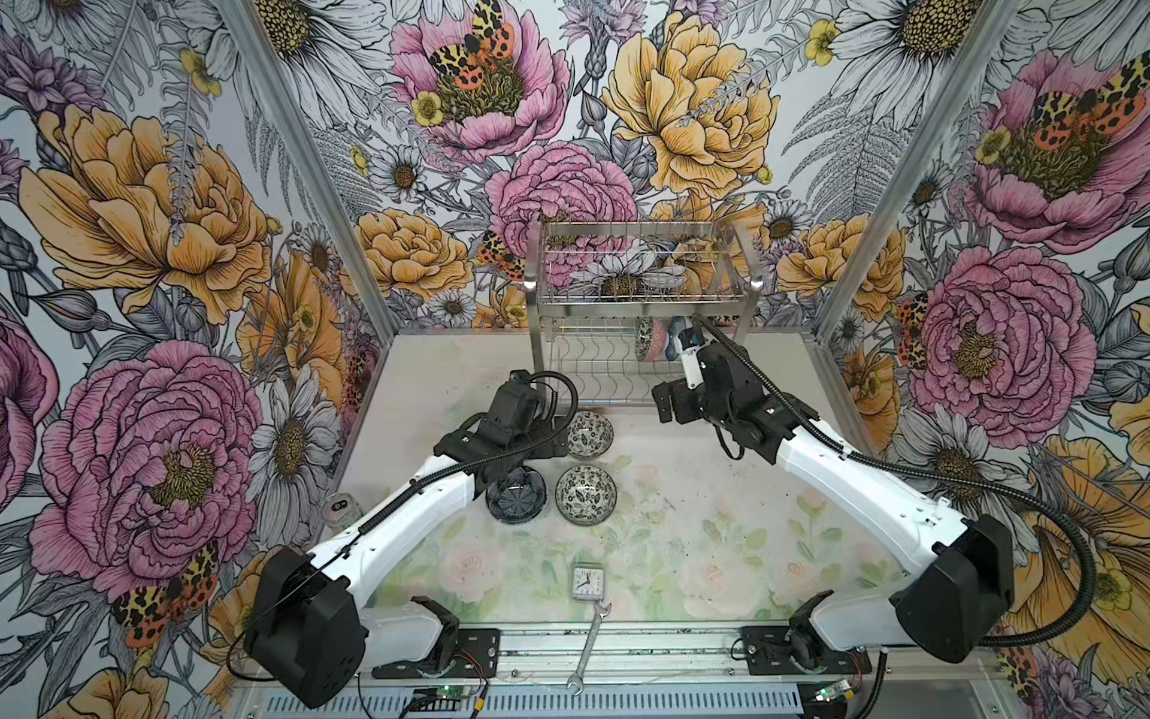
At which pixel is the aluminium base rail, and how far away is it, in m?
(524, 673), 0.743 m
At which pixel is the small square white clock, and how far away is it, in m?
(589, 577), 0.814 m
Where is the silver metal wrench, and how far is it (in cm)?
(599, 613), 79.0 cm
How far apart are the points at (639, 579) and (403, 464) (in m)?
0.540
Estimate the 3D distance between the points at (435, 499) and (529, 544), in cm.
40.9
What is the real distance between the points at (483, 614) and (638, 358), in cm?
65.1
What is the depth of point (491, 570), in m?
0.838
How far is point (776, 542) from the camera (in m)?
0.874
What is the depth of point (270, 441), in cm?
79.8
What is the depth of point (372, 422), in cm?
104.0
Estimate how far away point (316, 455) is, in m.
0.937
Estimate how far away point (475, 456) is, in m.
0.567
